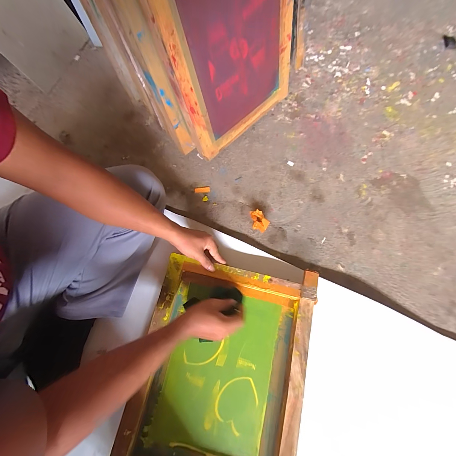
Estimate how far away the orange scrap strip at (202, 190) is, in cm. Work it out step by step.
Endpoints: (194, 190), (210, 189)
Real size ≈ 4.9 cm
Size in pixels = √((210 − 194)² + (190 − 189)²) = 16 px
Focal length ≈ 230 px
Distance = focal length × real size ÷ size in pixels = 230 × 4.9 ÷ 16 = 70.4 cm
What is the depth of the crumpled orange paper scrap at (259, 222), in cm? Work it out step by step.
Endpoints: (260, 210), (260, 232)
Real size ≈ 6.4 cm
Size in pixels = 232 − 210 = 22 px
Distance = focal length × real size ÷ size in pixels = 230 × 6.4 ÷ 22 = 66.9 cm
